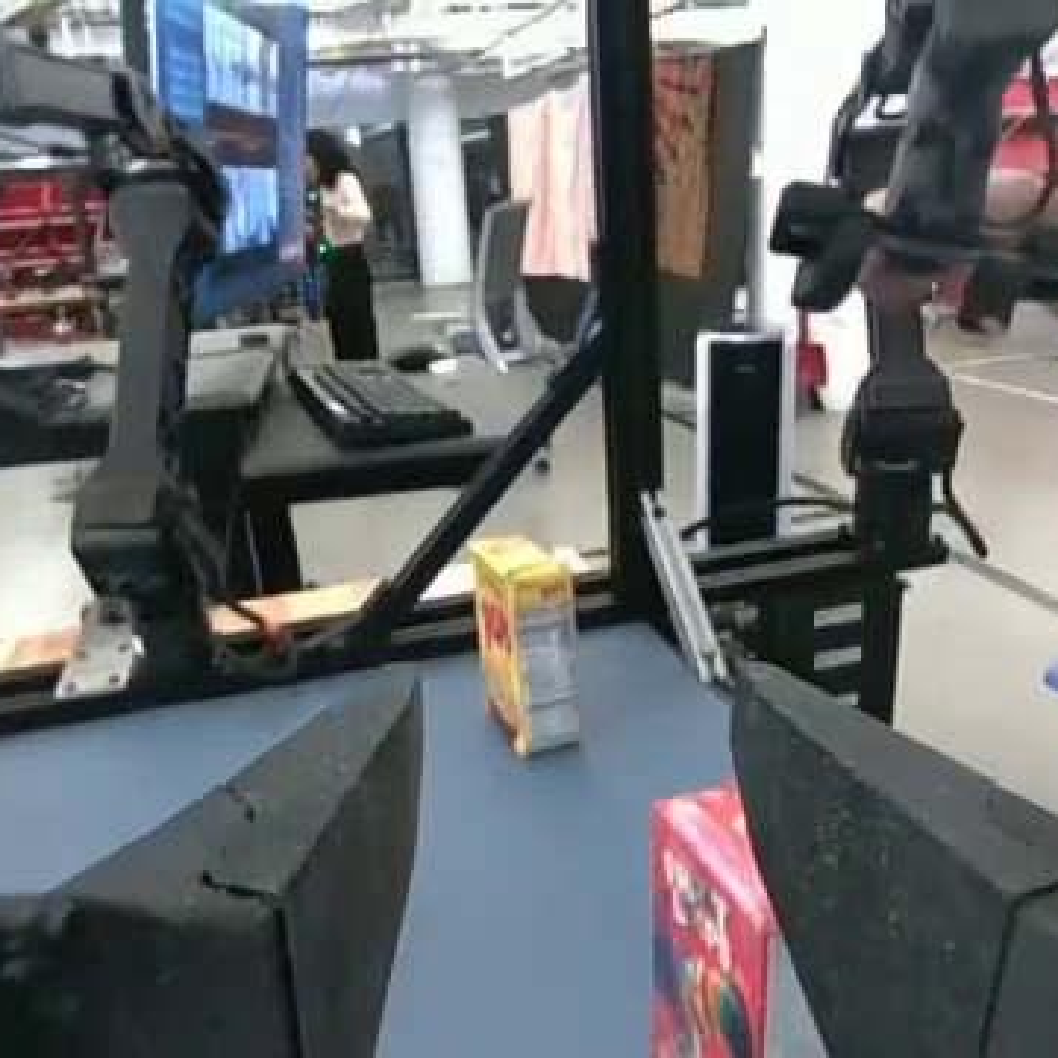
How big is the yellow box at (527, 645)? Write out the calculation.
True size ≈ 13.0 cm
Endpoints: (519, 539), (536, 750)
Size in pixels = √((536 - 519)² + (750 - 539)²) = 212 px
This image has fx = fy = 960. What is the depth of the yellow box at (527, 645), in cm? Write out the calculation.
Depth = focal length · true size / size in pixels = 960 · 13.0 / 212 = 58.9 cm
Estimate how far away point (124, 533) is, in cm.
63.9
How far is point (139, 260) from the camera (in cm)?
65.8
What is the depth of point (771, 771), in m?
0.093
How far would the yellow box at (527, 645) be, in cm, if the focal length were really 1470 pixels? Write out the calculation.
Depth = focal length · true size / size in pixels = 1470 · 13.0 / 212 = 90.1 cm
